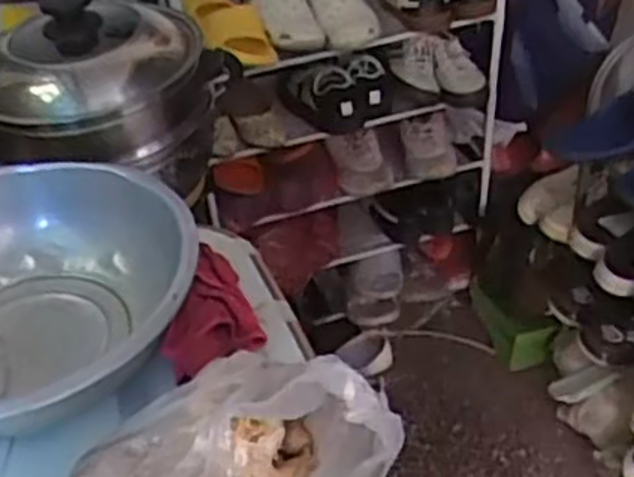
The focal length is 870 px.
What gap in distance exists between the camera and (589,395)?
1762mm

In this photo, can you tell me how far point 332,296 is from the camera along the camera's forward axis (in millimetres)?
2079

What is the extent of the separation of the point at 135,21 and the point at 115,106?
0.141m

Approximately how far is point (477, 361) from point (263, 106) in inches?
31.49

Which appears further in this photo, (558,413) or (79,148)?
(558,413)

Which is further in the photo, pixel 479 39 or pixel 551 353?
pixel 551 353

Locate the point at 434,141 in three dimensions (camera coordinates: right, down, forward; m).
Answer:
(0.258, -0.214, 1.923)

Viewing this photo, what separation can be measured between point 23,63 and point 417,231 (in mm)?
1251

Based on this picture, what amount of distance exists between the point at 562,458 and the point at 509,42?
847 millimetres

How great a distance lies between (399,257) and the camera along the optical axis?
6.742ft

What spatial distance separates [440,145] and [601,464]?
73.5 cm

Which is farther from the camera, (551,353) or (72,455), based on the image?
(551,353)

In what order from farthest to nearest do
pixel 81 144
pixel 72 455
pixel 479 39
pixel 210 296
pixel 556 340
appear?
1. pixel 556 340
2. pixel 479 39
3. pixel 81 144
4. pixel 210 296
5. pixel 72 455

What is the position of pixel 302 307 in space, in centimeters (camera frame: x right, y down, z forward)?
(-3.4, 16.1, 206.4)

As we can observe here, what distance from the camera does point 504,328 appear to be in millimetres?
1916

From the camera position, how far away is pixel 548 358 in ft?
6.500

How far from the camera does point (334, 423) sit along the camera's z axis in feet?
1.988

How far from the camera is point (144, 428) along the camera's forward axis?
61.0 cm

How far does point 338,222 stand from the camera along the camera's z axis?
199.7 cm

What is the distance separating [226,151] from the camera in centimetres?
170.3

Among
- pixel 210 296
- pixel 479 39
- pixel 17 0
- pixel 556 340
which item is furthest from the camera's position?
pixel 556 340

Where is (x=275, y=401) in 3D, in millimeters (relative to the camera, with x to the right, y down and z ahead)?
(-25, 98, 532)

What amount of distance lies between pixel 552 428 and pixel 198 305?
127.9 cm
